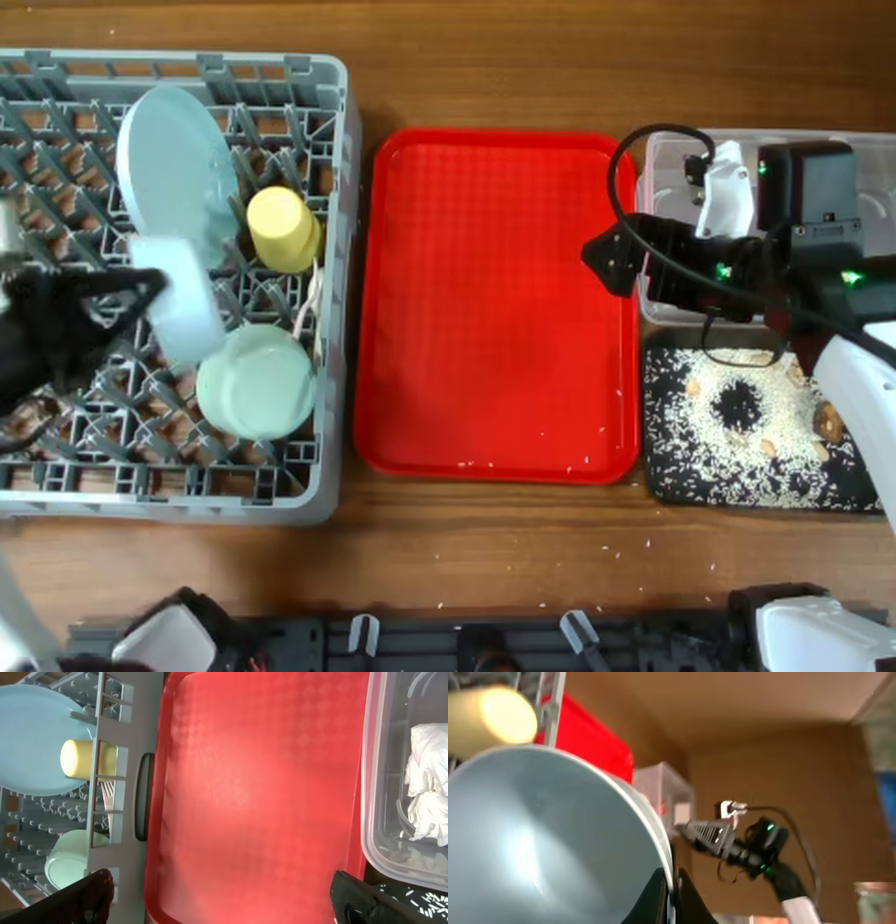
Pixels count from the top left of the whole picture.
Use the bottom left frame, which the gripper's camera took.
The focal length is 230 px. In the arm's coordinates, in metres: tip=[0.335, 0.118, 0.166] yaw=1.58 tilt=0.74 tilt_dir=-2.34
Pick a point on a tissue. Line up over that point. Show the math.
Tissue: at (427, 783)
Where the gripper would land: (311, 839)
Offset right in the image ≈ 0.089 m
Offset up in the image ≈ 0.050 m
Image right, in the arm's axes = (cos(yaw), sin(yaw)) = (cos(1.58), sin(1.58)) = (-0.009, 1.000)
Image up, in the arm's axes = (-sin(yaw), cos(yaw)) = (-1.000, -0.009)
Move = offset right · image right + offset up · image up = 0.089 · (-0.009, 1.000) + 0.050 · (-1.000, -0.009) = (-0.051, 0.089) m
New position = tip + move = (0.335, 0.118) + (-0.051, 0.089) = (0.284, 0.207) m
Distance to move = √((-0.051)² + 0.089²) = 0.103 m
Lined up already (within 0.02 m)? 0.103 ≥ 0.02, so no
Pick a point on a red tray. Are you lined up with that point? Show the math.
Red tray: at (266, 777)
Where the gripper would land: (311, 839)
Offset right in the image ≈ -0.051 m
Offset up in the image ≈ 0.069 m
Image right, in the arm's axes = (cos(yaw), sin(yaw)) = (cos(1.58), sin(1.58)) = (-0.009, 1.000)
Image up, in the arm's axes = (-sin(yaw), cos(yaw)) = (-1.000, -0.009)
Move = offset right · image right + offset up · image up = -0.051 · (-0.009, 1.000) + 0.069 · (-1.000, -0.009) = (-0.069, -0.052) m
New position = tip + move = (0.335, 0.118) + (-0.069, -0.052) = (0.266, 0.066) m
Distance to move = √((-0.069)² + (-0.052)²) = 0.086 m
Lined up (within 0.02 m)? 0.086 ≥ 0.02, so no
